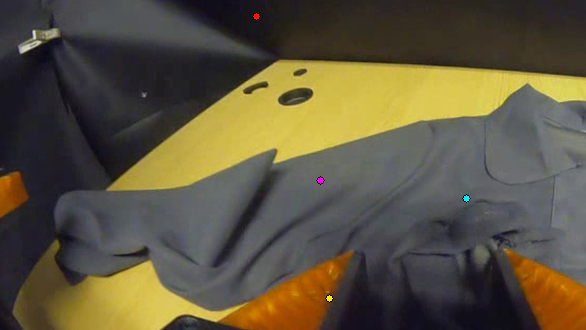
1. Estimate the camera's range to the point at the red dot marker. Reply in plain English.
From the viewpoint of this photo, the point at the red dot marker is 518 mm away.
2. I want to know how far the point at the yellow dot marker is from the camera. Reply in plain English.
The point at the yellow dot marker is at a depth of 117 mm.
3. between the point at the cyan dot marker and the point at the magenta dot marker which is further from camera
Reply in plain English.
Comparing the point at the magenta dot marker and the point at the cyan dot marker, the more distant object is the point at the magenta dot marker.
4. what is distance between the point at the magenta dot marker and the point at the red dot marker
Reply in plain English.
Taking depth into account, the point at the magenta dot marker and the point at the red dot marker are 357 mm apart.
